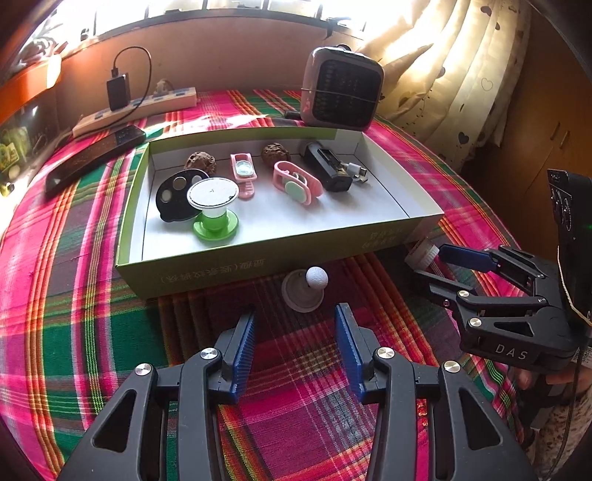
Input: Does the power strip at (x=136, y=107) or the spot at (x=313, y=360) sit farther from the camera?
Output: power strip at (x=136, y=107)
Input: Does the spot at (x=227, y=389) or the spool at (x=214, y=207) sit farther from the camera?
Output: spool at (x=214, y=207)
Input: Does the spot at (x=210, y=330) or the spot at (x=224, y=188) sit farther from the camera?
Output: spot at (x=224, y=188)
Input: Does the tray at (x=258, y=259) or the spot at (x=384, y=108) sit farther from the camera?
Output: spot at (x=384, y=108)
